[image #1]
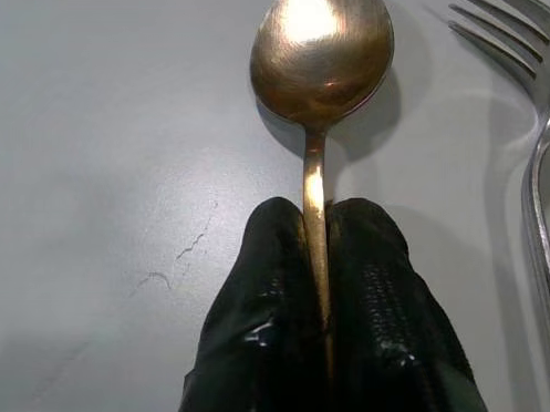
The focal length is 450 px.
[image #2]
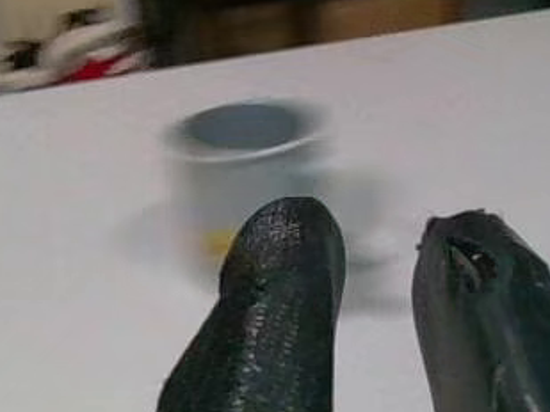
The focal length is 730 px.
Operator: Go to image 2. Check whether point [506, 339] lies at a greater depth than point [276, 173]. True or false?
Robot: false
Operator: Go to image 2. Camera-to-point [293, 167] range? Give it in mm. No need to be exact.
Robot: 353 mm
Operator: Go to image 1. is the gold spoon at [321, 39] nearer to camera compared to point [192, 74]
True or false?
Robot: true
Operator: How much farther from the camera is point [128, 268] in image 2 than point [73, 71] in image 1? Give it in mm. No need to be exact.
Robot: 269 mm
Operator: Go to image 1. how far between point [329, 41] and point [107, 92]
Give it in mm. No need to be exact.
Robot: 72 mm
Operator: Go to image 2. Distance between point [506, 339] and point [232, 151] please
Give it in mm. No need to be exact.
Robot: 345 mm
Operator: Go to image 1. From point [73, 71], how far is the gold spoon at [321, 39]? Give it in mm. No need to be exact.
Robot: 84 mm
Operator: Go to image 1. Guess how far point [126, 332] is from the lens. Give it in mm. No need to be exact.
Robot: 110 mm
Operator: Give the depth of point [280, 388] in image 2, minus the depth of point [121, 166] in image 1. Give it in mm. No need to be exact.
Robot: -65 mm
